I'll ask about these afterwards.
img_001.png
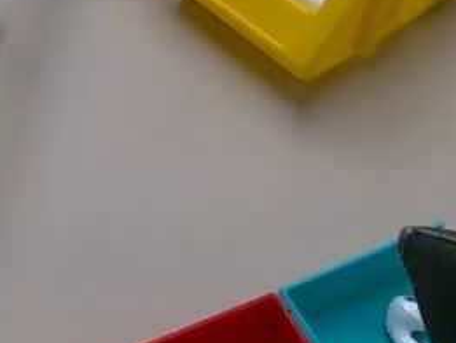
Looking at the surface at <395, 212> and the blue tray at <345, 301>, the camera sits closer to the blue tray at <345, 301>.
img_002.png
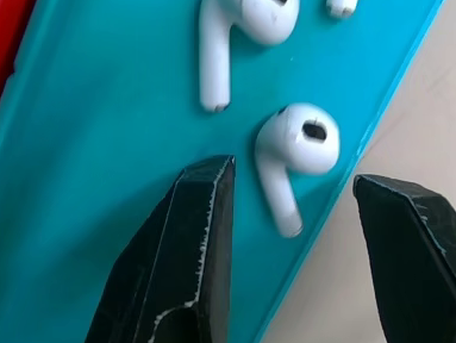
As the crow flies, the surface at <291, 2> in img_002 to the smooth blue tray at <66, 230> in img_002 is 0.06 meters.
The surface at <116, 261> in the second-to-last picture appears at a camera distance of 0.26 meters.
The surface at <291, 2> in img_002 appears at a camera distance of 0.09 meters.
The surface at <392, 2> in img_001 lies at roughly 0.32 meters from the camera.
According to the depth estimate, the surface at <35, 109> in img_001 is 0.30 meters from the camera.
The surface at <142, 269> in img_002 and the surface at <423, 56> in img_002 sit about 0.09 meters from each other.
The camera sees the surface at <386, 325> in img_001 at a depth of 0.25 meters.
